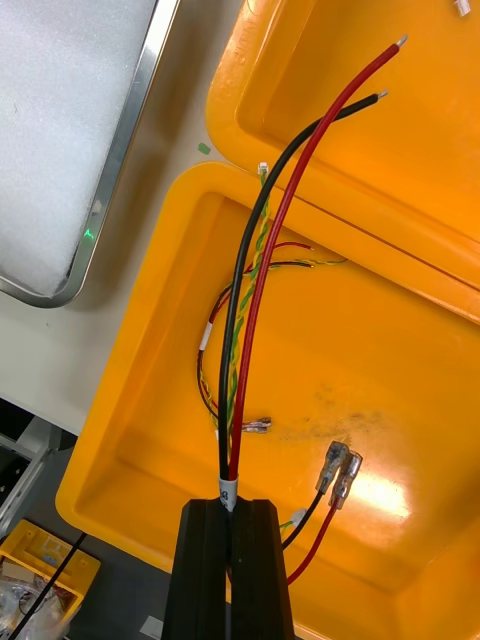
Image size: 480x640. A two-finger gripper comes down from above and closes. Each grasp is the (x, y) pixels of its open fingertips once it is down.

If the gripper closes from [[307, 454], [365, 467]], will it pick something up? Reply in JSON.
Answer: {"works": true}

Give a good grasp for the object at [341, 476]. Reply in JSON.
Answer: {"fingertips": [[304, 461], [360, 477]]}

